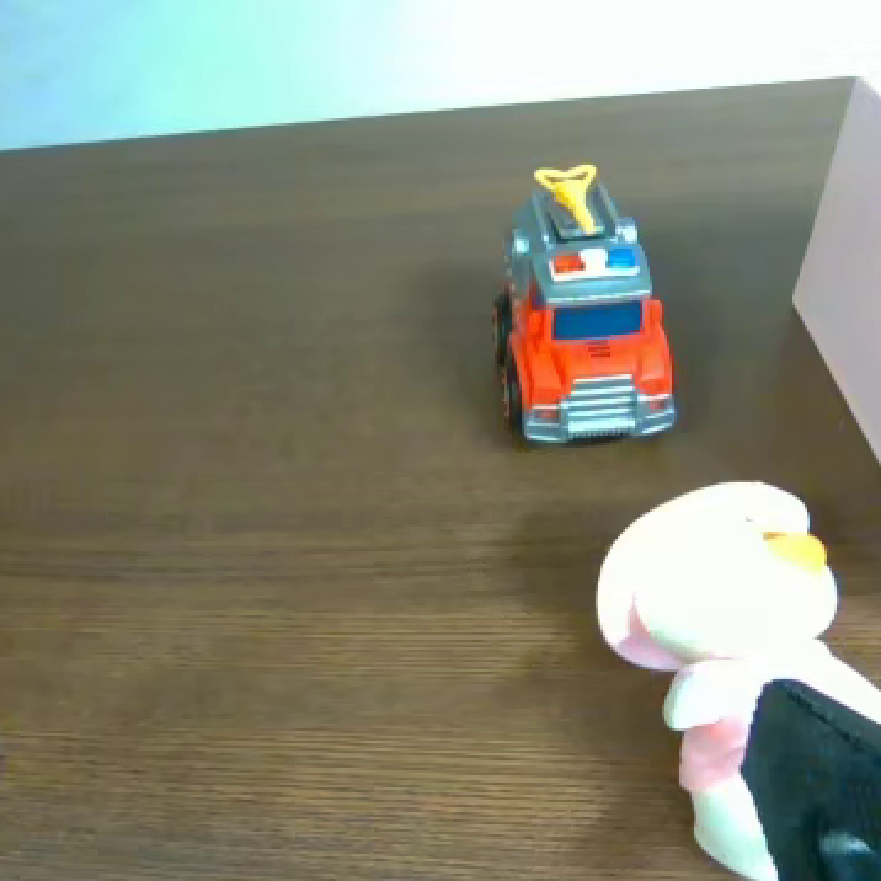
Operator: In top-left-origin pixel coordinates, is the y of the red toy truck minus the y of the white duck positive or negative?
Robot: Negative.
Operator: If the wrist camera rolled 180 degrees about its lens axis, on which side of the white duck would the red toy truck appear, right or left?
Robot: Right.
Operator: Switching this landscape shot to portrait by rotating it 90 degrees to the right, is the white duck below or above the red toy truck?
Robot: Below.
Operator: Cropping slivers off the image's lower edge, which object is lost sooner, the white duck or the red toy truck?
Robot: The white duck.
